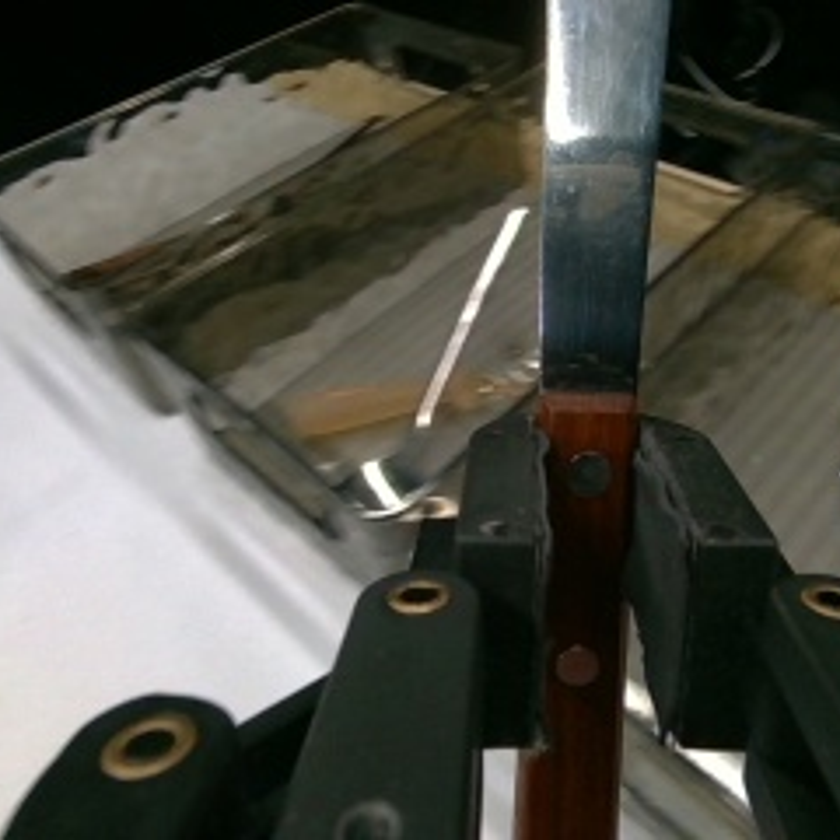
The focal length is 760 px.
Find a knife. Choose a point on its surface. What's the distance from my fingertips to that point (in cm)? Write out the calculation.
Where the fingertips would meet: pixel (567, 464), depth ≈ 11.2 cm
Knife: pixel (607, 36), depth ≈ 8.0 cm
Ahead = object depth - fingertip depth = 8.0 - 11.2 = -3.2 cm
Right of the fingertips ≈ 0.2 cm
Down from the fingertips ≈ -4.7 cm
Straight-line distance = sqrt(ahead^2 + right^2 + down^2) = sqrt((-3.2)^2 + 0.2^2 + (-4.7)^2) = 5.7 cm
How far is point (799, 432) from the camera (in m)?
0.31
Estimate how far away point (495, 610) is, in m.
0.07
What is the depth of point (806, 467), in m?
0.30
